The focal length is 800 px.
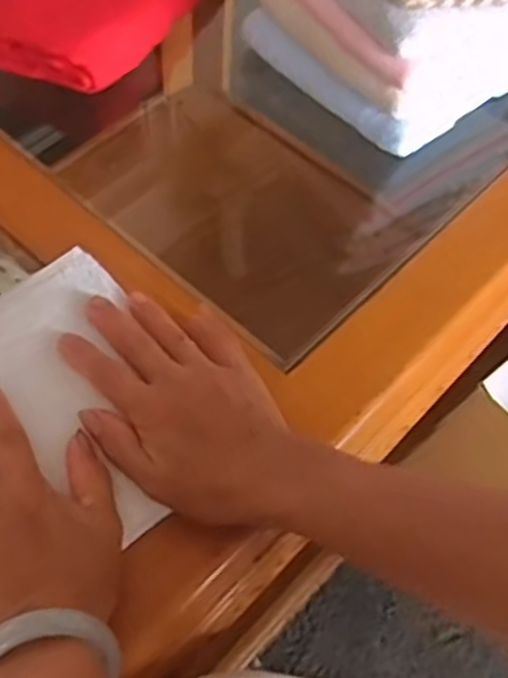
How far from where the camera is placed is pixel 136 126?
3.635 feet

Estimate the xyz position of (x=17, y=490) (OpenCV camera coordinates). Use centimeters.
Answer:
(-12.2, 7.8, 41.7)

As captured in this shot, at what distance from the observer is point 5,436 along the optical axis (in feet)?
1.470

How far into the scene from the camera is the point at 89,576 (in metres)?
0.398

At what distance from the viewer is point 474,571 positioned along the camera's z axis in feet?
1.235

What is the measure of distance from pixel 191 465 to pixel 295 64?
36.4 cm

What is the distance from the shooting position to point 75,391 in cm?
48.0

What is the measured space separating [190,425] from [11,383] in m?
0.122

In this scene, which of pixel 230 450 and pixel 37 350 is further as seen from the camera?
pixel 37 350

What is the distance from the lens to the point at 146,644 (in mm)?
448

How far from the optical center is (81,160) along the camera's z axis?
1.128 metres

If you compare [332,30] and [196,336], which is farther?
[332,30]

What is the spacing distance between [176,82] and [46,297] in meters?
0.649

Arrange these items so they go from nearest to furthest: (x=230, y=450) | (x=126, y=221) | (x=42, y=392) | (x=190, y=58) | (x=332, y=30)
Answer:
(x=230, y=450) → (x=42, y=392) → (x=332, y=30) → (x=190, y=58) → (x=126, y=221)

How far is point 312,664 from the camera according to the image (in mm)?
777

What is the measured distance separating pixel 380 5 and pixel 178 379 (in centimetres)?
30.1

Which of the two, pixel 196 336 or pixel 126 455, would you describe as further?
pixel 196 336

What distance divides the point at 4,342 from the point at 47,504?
0.413 feet

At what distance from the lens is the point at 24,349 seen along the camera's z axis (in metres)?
0.493

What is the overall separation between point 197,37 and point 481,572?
850 millimetres

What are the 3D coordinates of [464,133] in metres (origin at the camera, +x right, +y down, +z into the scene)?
(0.196, -0.192, 0.747)

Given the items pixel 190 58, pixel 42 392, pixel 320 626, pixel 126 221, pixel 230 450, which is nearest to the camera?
pixel 230 450

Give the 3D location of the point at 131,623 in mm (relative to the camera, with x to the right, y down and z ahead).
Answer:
(-67, 156, 445)
